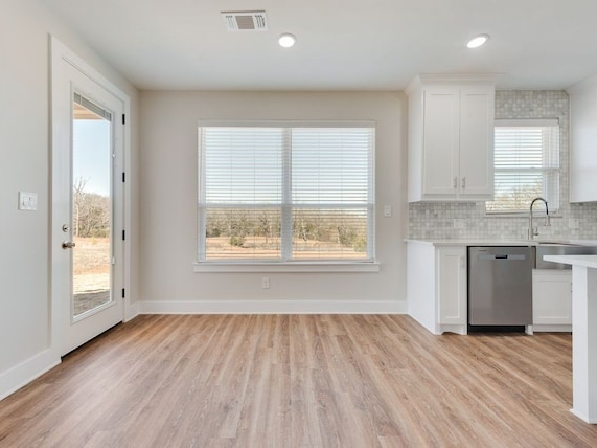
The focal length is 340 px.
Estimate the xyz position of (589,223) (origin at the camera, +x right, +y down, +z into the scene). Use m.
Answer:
(3.32, 0.00, 4.02)

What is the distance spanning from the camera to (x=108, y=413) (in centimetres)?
185

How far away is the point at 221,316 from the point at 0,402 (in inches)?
81.9

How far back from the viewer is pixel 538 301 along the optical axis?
339 centimetres

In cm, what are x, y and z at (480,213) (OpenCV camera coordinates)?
(208, -12, 398)

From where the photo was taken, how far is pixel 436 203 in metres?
3.97

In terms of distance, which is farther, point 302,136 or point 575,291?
point 302,136

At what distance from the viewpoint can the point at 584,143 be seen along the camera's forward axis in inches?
150

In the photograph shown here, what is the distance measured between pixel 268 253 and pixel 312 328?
1035 millimetres

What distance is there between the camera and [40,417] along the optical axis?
1.81 meters

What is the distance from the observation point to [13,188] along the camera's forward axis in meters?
2.07

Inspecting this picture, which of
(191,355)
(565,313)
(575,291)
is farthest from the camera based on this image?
(565,313)

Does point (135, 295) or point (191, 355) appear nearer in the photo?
point (191, 355)

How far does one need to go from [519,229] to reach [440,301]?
1.49 meters

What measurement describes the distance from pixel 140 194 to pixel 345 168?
7.98ft

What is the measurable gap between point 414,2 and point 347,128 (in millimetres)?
1684

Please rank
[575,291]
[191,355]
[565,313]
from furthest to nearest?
[565,313], [191,355], [575,291]

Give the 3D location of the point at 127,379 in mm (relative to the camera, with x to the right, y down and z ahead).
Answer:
(-1166, 1055, 2269)

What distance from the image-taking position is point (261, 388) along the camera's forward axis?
7.12 ft

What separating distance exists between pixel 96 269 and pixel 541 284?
4224 mm

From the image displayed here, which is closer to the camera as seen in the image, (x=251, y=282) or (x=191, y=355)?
(x=191, y=355)

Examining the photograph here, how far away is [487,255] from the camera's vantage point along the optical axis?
3.33 metres

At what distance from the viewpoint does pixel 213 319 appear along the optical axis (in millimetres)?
3701
